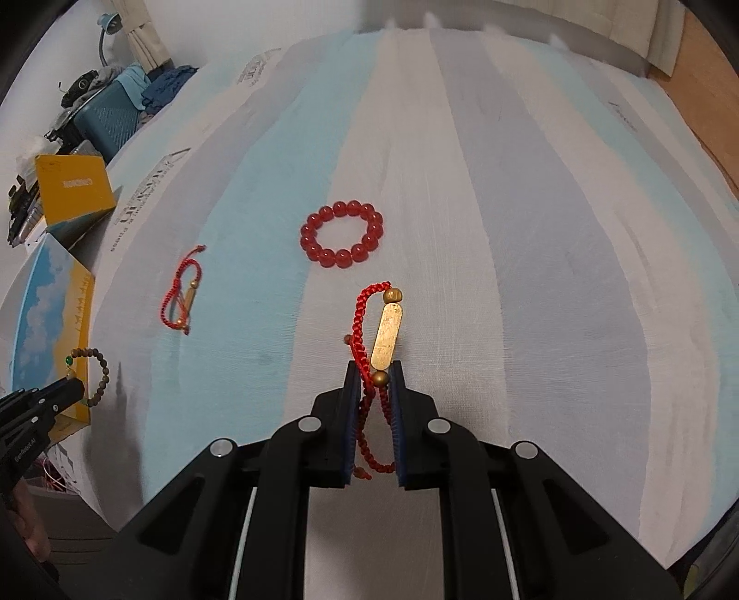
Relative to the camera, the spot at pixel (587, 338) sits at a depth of 17.9 centimeters.
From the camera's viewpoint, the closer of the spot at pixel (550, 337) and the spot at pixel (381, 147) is the spot at pixel (550, 337).
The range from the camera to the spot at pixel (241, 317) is 21.4 centimeters.
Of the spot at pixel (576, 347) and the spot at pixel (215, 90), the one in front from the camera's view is the spot at pixel (576, 347).
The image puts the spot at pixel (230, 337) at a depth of 20.7 centimeters.
